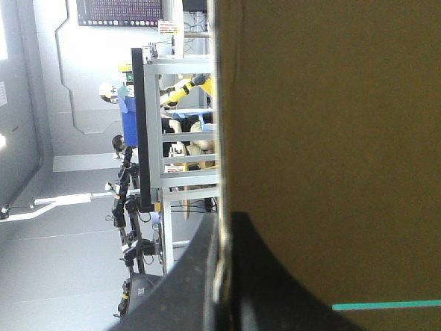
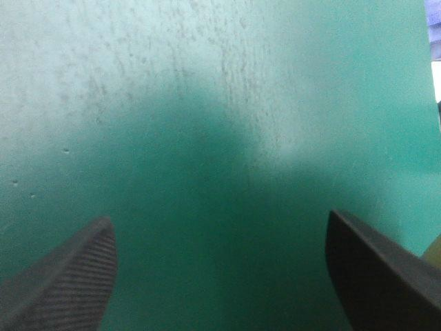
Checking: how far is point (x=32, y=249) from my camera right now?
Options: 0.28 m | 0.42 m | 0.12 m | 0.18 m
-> 0.18 m
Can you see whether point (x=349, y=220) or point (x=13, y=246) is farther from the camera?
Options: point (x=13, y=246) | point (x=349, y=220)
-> point (x=13, y=246)
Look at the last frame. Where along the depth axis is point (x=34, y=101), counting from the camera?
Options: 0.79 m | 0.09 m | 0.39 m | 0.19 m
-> 0.19 m
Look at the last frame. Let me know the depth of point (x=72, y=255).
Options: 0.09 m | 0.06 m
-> 0.09 m
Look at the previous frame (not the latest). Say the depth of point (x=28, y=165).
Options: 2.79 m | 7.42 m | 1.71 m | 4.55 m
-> 4.55 m
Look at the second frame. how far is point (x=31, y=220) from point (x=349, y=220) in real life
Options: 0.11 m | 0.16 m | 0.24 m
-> 0.16 m
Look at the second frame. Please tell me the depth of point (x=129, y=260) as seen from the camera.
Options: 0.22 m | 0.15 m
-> 0.22 m
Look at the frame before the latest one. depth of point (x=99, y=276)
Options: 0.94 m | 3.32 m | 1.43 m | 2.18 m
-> 3.32 m
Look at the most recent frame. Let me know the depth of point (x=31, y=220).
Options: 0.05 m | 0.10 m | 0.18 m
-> 0.18 m
